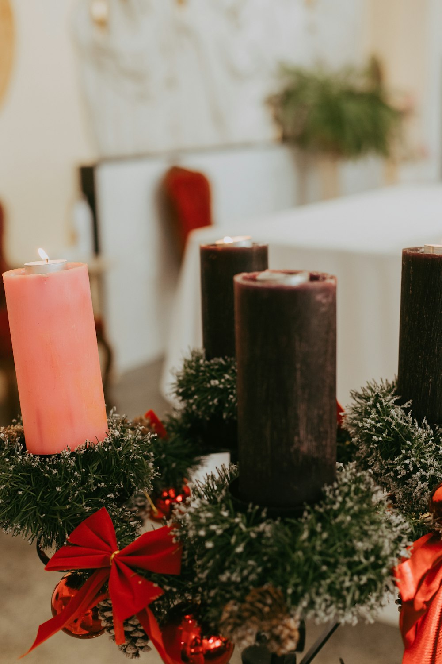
**distance from the dark purple pillar candle at (286, 386) to the green foliage sprig at (295, 549)?**
roughly 11.4 cm

**Estimate the distance between the camera and the dark purple pillar candle at (286, 386).**
roughly 71.8 cm

**Which object, the green foliage sprig at (295, 549) or the red ornament ball at (87, 617), has more distance to the camera?**
the red ornament ball

**Camera-to-red ribbon bow at (118, 575) range?**
roughly 79.3 cm

